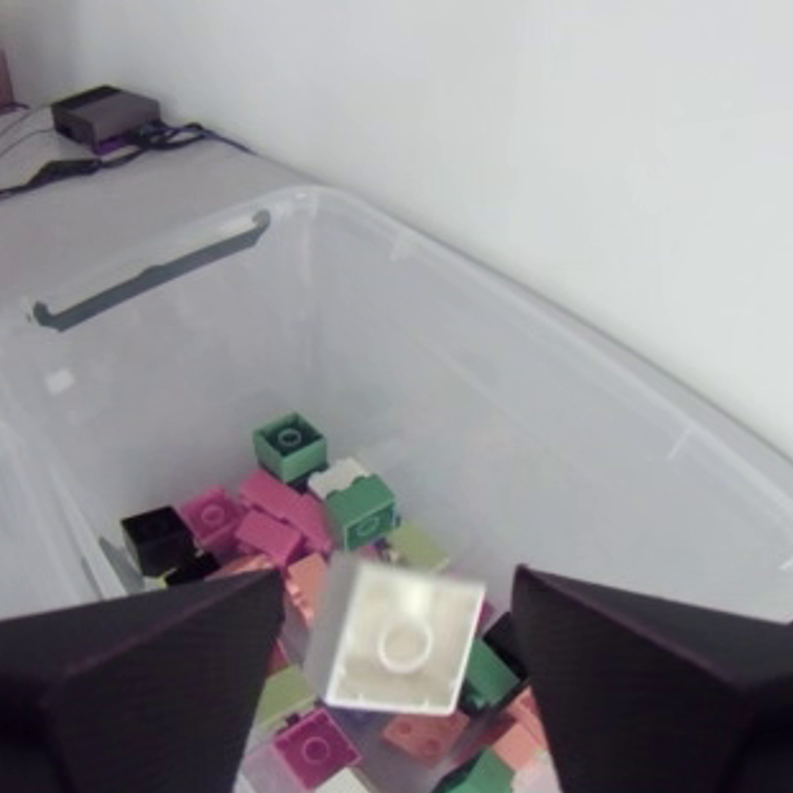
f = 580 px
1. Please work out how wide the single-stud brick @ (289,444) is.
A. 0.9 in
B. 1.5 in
B
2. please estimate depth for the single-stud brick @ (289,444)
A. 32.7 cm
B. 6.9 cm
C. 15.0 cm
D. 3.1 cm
A
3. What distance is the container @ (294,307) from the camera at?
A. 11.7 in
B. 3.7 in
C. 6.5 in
A
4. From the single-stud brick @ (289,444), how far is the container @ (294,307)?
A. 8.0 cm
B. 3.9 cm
A
